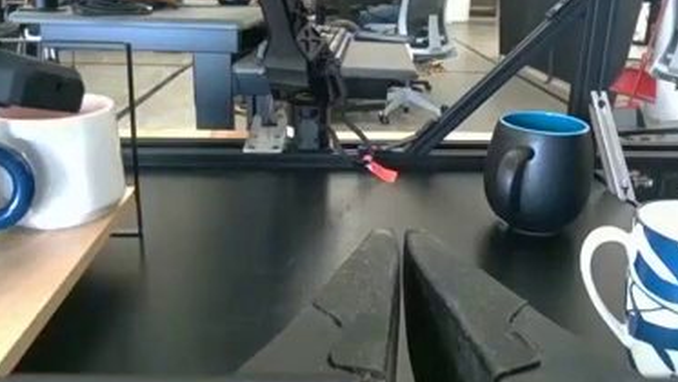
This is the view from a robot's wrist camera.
Between the spot at pixel x=84, y=22 and the spot at pixel x=302, y=224, what's the distance, in centimetres?
75.1
Which of the spot at pixel x=84, y=22 and the spot at pixel x=528, y=219 is at the front, depth-wise?
spot at pixel x=528, y=219
Which is farther away in this picture, the spot at pixel x=402, y=144 or the spot at pixel x=302, y=224?
spot at pixel x=402, y=144
